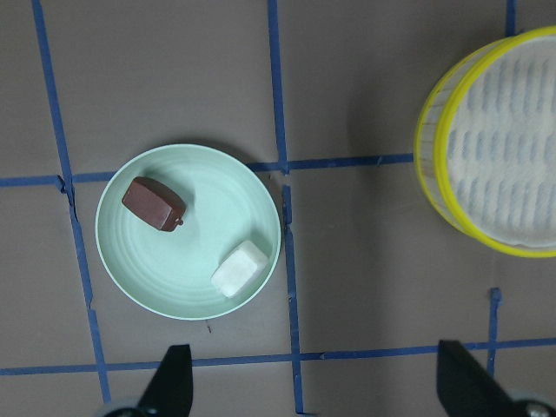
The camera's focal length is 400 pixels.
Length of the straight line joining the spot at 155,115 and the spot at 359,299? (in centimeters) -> ~31.1 cm
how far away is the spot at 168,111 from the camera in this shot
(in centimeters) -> ~43.1 cm
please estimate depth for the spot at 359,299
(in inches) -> ~18.9 in
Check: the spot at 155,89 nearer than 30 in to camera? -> yes
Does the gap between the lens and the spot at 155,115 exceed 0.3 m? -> yes
